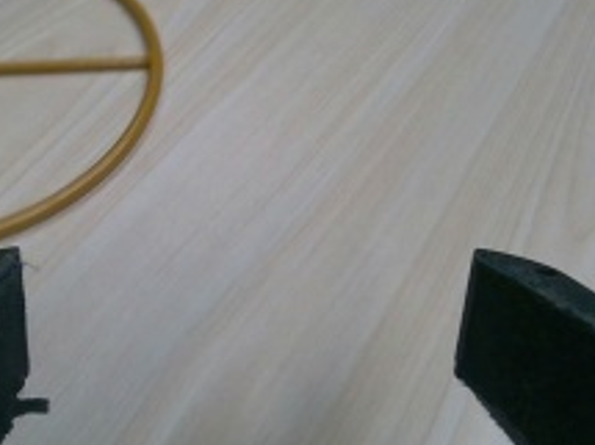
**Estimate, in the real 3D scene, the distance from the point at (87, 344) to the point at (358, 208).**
About 9.0 centimetres

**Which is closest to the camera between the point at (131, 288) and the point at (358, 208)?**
The point at (131, 288)

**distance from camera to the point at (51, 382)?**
About 14.0 centimetres

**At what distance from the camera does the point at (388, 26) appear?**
About 24.5 centimetres

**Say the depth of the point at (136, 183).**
About 18.1 centimetres

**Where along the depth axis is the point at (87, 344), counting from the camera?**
About 14.7 centimetres

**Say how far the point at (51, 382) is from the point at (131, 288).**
About 3.3 centimetres

